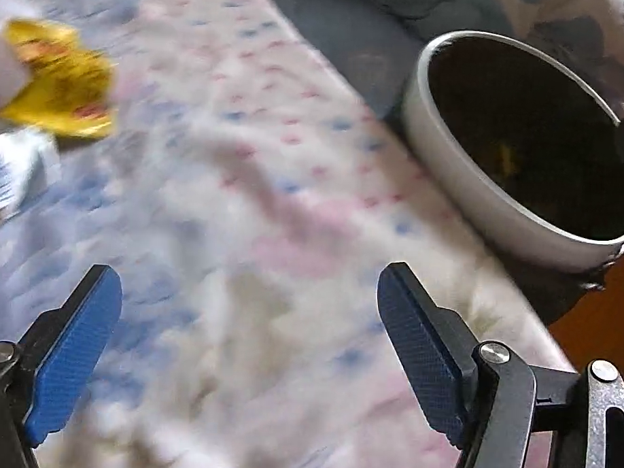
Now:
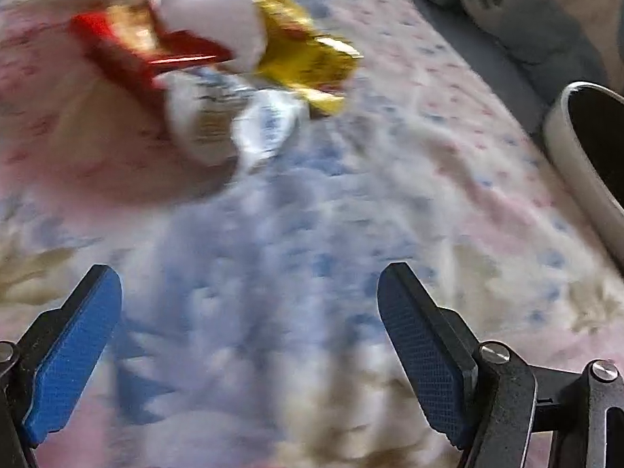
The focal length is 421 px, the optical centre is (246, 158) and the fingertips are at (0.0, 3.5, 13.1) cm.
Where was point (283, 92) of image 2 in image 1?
[19, 132]
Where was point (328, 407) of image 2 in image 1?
out of view
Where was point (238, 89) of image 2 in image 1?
out of view
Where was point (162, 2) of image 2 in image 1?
out of view
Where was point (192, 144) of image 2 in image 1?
out of view
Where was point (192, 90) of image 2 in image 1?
out of view
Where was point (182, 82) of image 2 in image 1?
out of view
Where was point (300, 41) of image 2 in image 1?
[37, 70]
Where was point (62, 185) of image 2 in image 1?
out of view
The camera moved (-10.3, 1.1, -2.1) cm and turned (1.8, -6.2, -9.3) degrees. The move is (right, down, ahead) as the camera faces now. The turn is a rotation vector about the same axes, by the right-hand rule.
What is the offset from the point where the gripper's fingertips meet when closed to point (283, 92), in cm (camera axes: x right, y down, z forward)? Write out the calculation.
Same point in image 1: (19, 132)
Lens distortion: too large to triangulate
Depth by eye ≈ 20.5 cm
Right of the camera = (x - centre x) * depth / focal length = (283 - 246) * 20.5 / 421 = 1.8 cm
Down from the camera = (y - centre y) * depth / focal length = (92 - 158) * 20.5 / 421 = -3.2 cm
Offset = (right, down, depth) - fingertips = (1.8, -3.2, 20.5) - (0.0, 3.5, 13.1) = (1.8, -6.7, 7.4) cm
Between the fingers? no
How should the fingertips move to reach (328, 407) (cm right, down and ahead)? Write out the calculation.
Same point in image 1: out of view, so can't triangulate
Depth by eye ≈ 13.8 cm
Right of the camera ≈ 3.2 cm
Down from the camera ≈ 9.5 cm
Offset = (right, down, depth) - fingertips = (3.2, 9.5, 13.8) - (0.0, 3.5, 13.1) = (3.2, 6.0, 0.7) cm
Between the fingers? no
